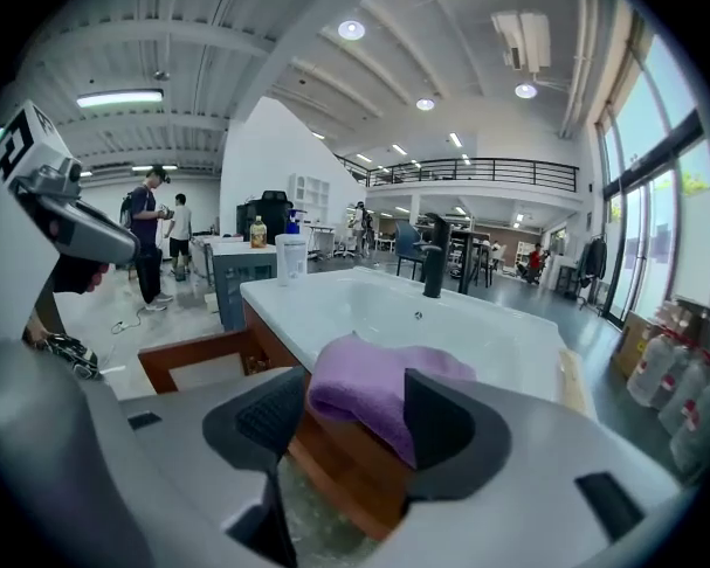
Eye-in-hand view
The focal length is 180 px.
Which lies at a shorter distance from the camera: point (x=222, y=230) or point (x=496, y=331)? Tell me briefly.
The closer one is point (x=496, y=331).

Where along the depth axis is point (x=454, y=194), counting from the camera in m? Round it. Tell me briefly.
About 4.9 m.

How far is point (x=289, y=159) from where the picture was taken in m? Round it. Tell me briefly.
3.2 m or so.

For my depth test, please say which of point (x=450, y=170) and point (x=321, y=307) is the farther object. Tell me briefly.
Probably point (x=450, y=170).

